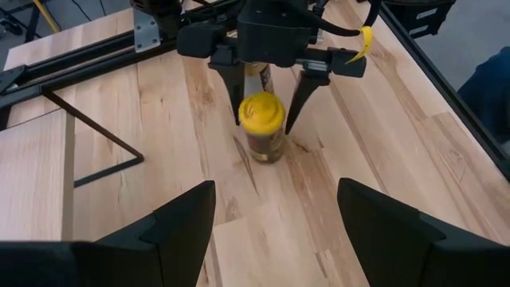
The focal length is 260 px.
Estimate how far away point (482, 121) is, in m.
0.481
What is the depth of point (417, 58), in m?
0.403
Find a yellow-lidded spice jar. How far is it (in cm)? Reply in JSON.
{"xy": [260, 108], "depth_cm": 27.6}
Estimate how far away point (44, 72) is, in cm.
52.4
